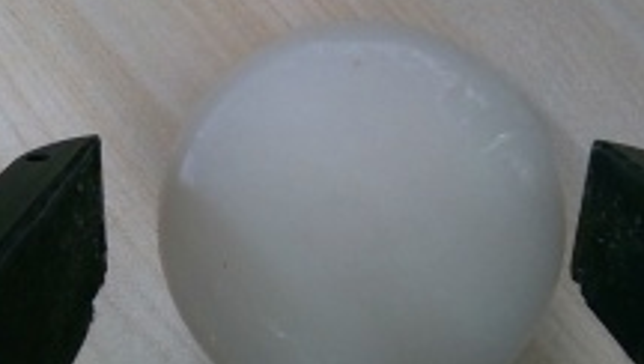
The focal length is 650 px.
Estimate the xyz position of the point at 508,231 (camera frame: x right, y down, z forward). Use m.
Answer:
(0.028, 0.007, 0.101)

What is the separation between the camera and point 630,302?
3.47 inches

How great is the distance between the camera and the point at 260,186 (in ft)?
0.326

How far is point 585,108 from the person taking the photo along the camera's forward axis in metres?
0.136

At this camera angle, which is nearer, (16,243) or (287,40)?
(16,243)

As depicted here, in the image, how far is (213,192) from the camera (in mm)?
100

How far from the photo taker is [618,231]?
0.089 meters

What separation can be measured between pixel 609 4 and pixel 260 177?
0.281 feet

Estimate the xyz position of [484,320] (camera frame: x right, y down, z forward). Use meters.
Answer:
(0.024, 0.021, 0.103)

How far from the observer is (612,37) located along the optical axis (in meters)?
0.136

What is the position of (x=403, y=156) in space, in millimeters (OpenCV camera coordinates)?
(12, -4, 100)

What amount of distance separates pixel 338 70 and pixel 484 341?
4.7cm

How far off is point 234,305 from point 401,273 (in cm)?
2.6

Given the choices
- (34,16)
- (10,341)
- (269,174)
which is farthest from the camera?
(34,16)

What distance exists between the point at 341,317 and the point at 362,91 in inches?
1.36

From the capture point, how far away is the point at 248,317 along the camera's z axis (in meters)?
0.101

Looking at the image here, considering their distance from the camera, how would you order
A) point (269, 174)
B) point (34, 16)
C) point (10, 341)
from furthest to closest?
1. point (34, 16)
2. point (269, 174)
3. point (10, 341)

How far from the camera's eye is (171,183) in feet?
0.335

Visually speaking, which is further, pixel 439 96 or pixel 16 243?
pixel 439 96

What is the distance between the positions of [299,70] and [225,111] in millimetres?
13

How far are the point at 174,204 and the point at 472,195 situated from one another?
4.6 cm

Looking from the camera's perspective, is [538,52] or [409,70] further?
[538,52]

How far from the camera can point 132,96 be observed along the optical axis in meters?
0.135
